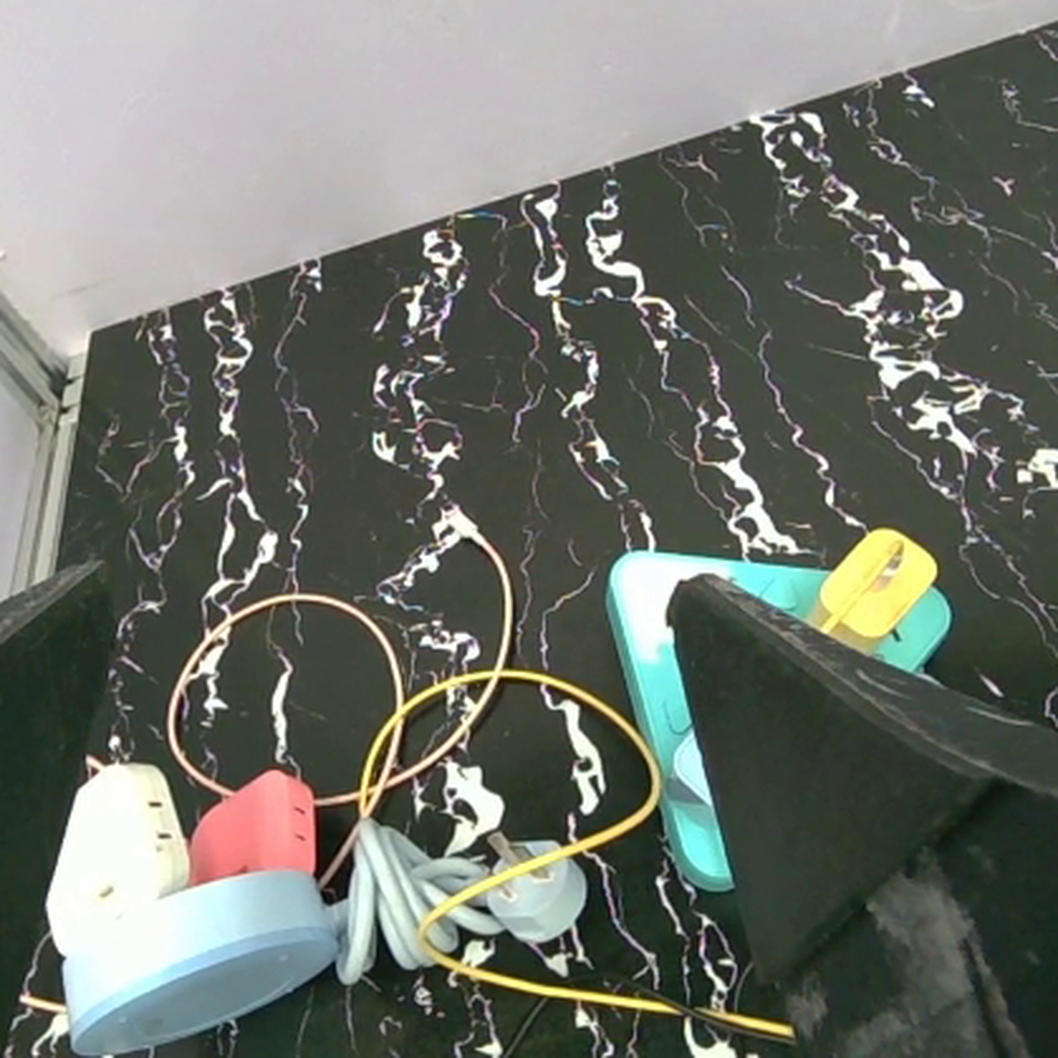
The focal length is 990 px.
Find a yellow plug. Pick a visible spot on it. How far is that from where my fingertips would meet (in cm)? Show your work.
Where the fingertips would meet: at (392, 589), depth ~ 14.9 cm
Yellow plug: at (869, 592), depth ~ 35.4 cm
Forward = object depth - fingertip depth = 35.4 - 14.9 = 20.5 cm
Right of the fingertips ~ 17.0 cm
Down from the fingertips ~ 2.8 cm
Total distance = sqrt(forward**2 + right**2 + down**2) = sqrt(20.5**2 + 17.0**2 + 2.8**2) = 26.8 cm
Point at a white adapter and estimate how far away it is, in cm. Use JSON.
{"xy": [124, 854], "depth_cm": 35.8}
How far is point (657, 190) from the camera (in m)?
0.642
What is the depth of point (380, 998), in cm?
39.7
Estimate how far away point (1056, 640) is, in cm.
40.0
